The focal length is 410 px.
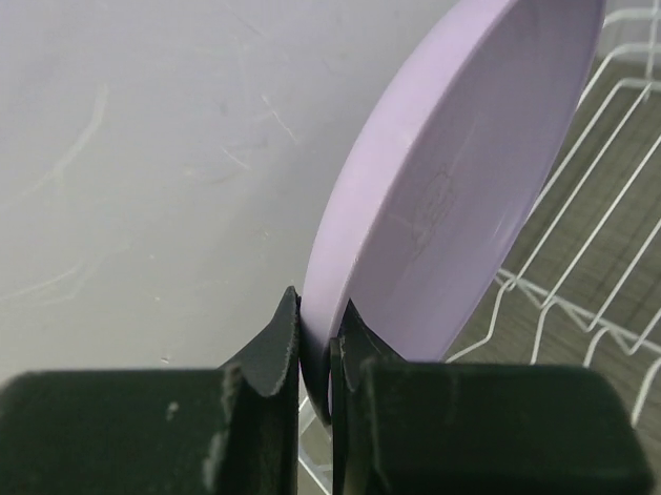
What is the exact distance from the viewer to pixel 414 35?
0.29 meters

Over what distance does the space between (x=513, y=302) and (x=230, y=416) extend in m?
0.34

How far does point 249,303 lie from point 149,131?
5.83 inches

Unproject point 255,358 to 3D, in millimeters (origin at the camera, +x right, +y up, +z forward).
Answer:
(-15, -23, 85)

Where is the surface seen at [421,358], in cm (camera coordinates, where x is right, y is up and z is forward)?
(5.3, -6.4, 23.7)

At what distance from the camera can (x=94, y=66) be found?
0.20m

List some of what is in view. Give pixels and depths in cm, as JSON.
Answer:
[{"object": "dish rack", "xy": [581, 269], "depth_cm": 31.7}, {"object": "lavender plate", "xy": [455, 183], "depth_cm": 19.8}]

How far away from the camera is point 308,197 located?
0.30m

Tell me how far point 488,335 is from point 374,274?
0.21 metres

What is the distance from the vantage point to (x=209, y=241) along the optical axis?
27.5 cm

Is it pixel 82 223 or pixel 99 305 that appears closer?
pixel 82 223

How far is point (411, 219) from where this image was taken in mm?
179

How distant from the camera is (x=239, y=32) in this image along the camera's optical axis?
224 millimetres

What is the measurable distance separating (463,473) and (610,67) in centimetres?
44.2

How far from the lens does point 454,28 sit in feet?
0.32

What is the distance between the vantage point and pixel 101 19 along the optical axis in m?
0.19

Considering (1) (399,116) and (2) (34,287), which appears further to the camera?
(2) (34,287)

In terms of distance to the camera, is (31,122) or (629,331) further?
(629,331)
